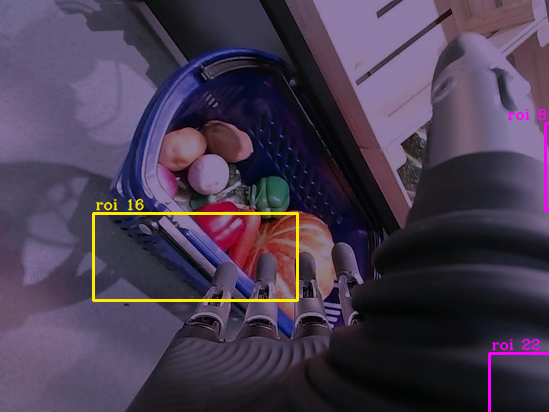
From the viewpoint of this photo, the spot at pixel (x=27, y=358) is 414 millimeters away.
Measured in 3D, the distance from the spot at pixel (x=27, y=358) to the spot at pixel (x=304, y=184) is 526 millimeters.
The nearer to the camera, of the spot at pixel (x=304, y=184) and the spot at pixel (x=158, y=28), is the spot at pixel (x=304, y=184).
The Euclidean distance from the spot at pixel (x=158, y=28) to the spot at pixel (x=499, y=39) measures 706 millimeters.
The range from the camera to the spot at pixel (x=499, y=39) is 447 millimeters.
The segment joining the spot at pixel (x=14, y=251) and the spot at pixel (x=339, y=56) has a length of 567 millimeters.
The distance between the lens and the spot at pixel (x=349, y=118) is 403 millimeters.
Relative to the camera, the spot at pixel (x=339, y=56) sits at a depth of 336 millimeters.
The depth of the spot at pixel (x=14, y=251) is 427 millimeters.
